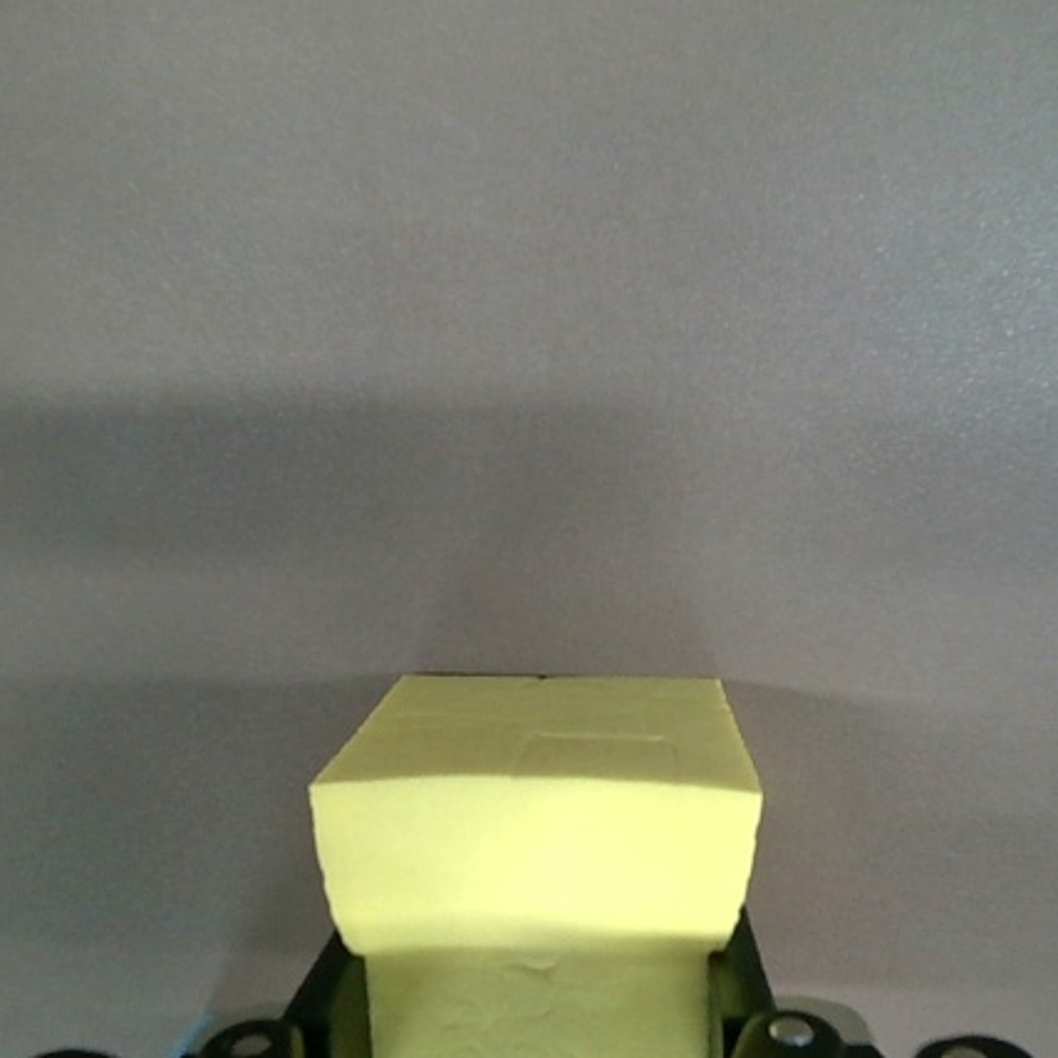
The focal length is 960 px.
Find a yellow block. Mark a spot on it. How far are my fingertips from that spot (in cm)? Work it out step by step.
Where the fingertips would meet: pixel (545, 947), depth ~ 16.4 cm
Yellow block: pixel (533, 843), depth ~ 12.9 cm
Ahead = object depth - fingertip depth = 12.9 - 16.4 = -3.5 cm
Right of the fingertips ~ 0.1 cm
Down from the fingertips ~ -2.7 cm
Total distance = sqrt(ahead**2 + right**2 + down**2) = sqrt((-3.5)**2 + 0.1**2 + (-2.7)**2) = 4.4 cm
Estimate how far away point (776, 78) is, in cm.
16.4
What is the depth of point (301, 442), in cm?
18.3
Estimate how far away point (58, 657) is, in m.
0.195
